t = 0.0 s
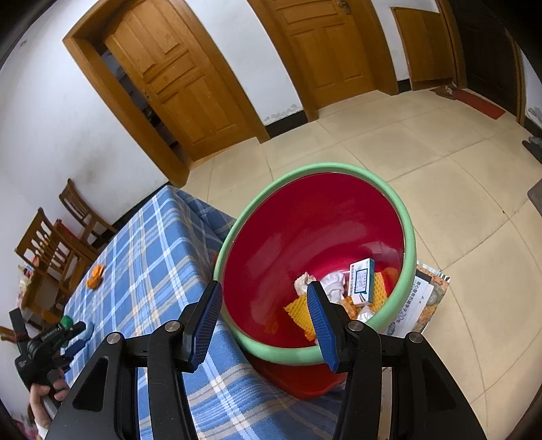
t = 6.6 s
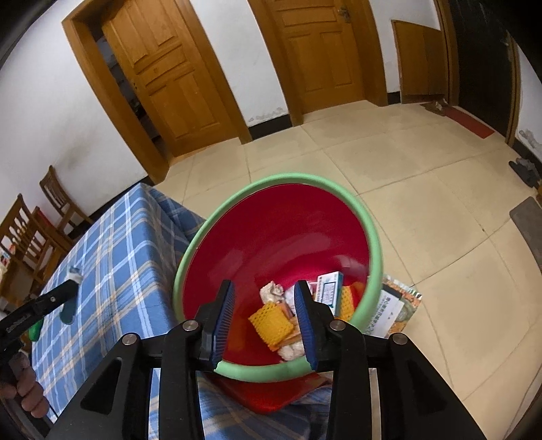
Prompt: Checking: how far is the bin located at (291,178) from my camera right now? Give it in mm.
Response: Somewhere near 264 millimeters.

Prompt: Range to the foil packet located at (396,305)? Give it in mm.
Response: It's about 338 millimeters away.

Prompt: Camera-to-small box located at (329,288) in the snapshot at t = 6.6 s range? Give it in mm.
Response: The depth is 370 millimeters.

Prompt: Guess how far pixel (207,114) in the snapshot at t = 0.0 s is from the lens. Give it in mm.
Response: 1656 millimeters or so.

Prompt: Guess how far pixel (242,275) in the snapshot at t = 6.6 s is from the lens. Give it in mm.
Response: Roughly 365 millimeters from the viewpoint.

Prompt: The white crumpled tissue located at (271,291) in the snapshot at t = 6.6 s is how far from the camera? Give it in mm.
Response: Maybe 393 millimeters.

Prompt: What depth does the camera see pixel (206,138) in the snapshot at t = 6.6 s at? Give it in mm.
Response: Its depth is about 1802 millimeters.

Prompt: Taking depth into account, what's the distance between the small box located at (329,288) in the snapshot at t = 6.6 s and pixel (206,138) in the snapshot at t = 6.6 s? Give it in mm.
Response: About 1875 millimeters apart.

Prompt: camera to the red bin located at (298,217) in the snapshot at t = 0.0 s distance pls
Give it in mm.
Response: That's 337 millimeters.

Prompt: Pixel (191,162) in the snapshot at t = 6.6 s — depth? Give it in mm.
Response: Maybe 1767 millimeters.

